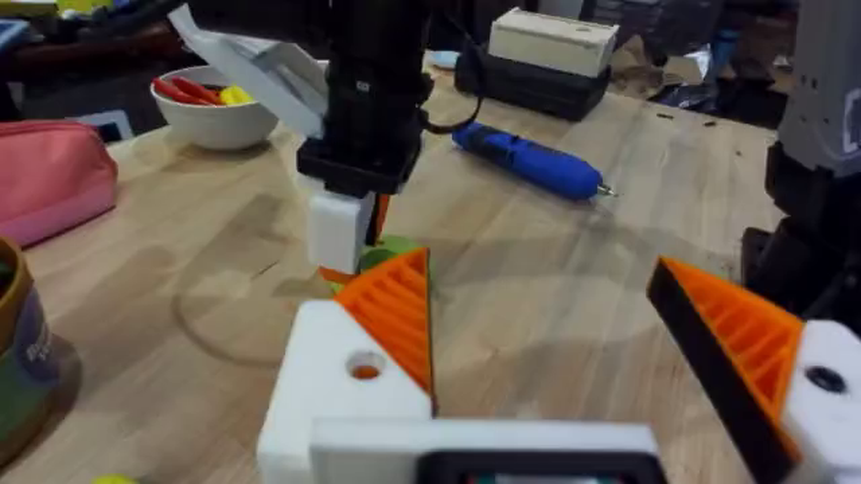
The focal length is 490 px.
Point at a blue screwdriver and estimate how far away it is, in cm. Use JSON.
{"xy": [548, 167], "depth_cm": 56.7}
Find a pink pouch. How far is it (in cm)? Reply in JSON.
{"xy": [58, 166], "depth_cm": 44.5}
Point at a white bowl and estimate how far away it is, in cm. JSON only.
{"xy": [219, 127], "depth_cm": 55.4}
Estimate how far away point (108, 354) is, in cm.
34.8
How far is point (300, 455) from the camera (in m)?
0.13
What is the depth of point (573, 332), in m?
0.40
